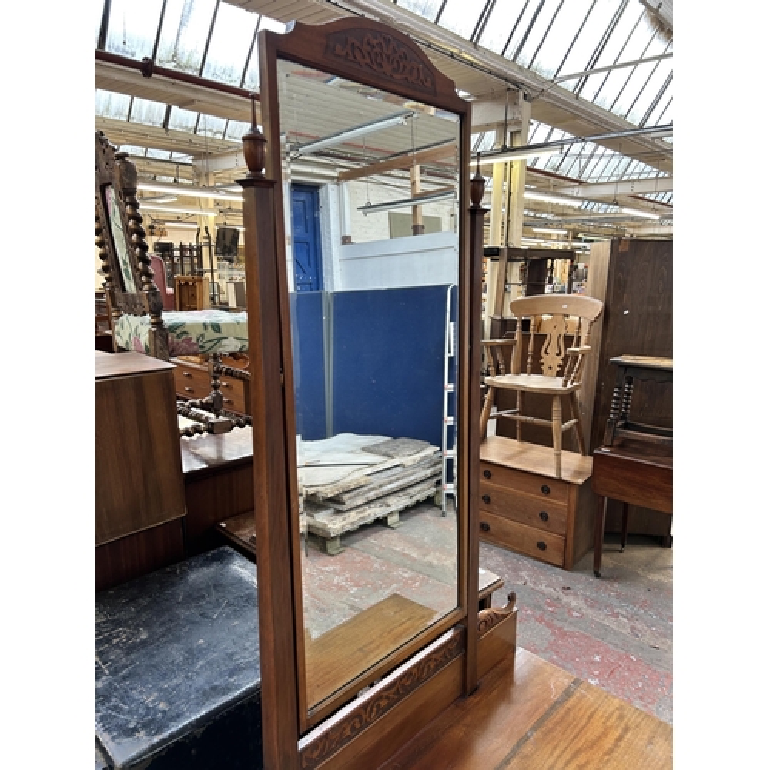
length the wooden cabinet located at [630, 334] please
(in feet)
5.6ft.
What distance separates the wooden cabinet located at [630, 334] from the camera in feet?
14.1ft.
